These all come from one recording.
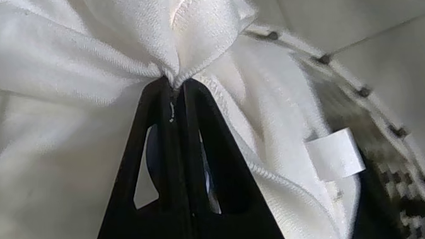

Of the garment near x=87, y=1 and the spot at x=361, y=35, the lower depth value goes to the garment near x=87, y=1.
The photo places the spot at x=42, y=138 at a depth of 0.14 m.
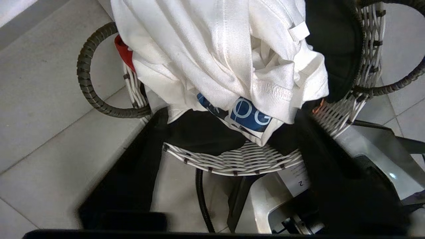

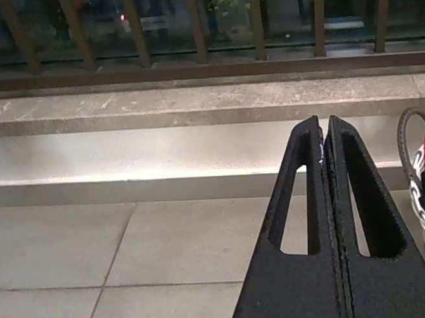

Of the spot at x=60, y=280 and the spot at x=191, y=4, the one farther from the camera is the spot at x=60, y=280.
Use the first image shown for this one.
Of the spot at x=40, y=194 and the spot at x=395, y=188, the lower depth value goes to the spot at x=40, y=194.
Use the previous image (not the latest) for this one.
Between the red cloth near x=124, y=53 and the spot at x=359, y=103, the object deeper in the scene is the spot at x=359, y=103.
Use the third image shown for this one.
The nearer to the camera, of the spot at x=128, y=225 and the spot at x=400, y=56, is the spot at x=400, y=56.
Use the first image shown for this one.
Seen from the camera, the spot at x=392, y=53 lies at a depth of 0.86 m.
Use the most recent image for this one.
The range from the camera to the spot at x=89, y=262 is 1.01 m.
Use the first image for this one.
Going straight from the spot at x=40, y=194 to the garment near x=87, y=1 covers 0.07 m.
